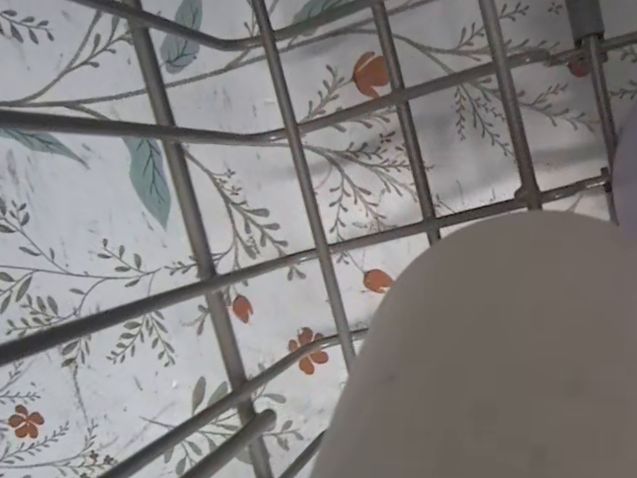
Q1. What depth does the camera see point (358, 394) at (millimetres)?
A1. 93 millimetres

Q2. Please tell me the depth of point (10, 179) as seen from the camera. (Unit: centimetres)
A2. 32.2 centimetres

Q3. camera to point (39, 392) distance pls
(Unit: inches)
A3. 12.8 inches

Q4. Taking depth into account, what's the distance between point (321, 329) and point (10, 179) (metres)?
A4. 0.140 metres

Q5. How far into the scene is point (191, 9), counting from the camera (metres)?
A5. 0.287 metres

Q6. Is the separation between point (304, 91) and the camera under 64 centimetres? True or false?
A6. true

